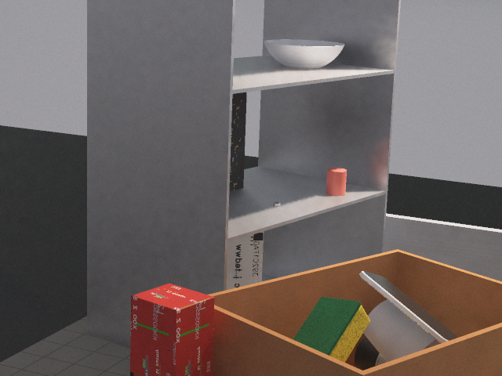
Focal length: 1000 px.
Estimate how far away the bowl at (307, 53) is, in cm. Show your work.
Actual size ~ 11.3 cm
Edges: (271, 53), (339, 53)
Size in pixels = 339 - 271 = 68 px
Distance = focal length * actual size / size in pixels = 1000 * 11.3 / 68 = 166.2 cm
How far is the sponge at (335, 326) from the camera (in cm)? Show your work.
Actual size ~ 6.7 cm
Edges: (311, 311), (357, 340)
Size in pixels = sqrt((357 - 311)**2 + (340 - 311)**2) = 54 px
Distance = focal length * actual size / size in pixels = 1000 * 6.7 / 54 = 124.1 cm
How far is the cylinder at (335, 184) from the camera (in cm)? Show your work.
Actual size ~ 4.6 cm
Edges: (335, 195), (337, 168)
Size in pixels = sqrt((337 - 335)**2 + (195 - 168)**2) = 27 px
Distance = focal length * actual size / size in pixels = 1000 * 4.6 / 27 = 170.4 cm
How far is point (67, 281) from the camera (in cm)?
379.6
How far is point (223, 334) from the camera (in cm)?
124.4
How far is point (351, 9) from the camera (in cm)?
172.2
